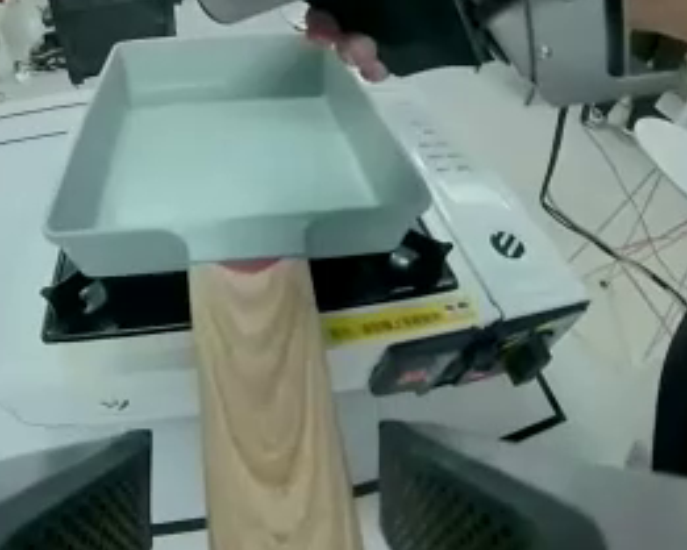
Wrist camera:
Operator: Do you have the stove in sight? Answer yes or no.
Robot: Yes.
Operator: Range to the point at column 490, row 322 in cm? Tell me briefly.
Robot: Around 20.8 cm.
Operator: The point at column 35, row 185 is how far from the point at column 369, row 77 in cm? Tell me briefly.
Robot: About 36.8 cm, straight-line.
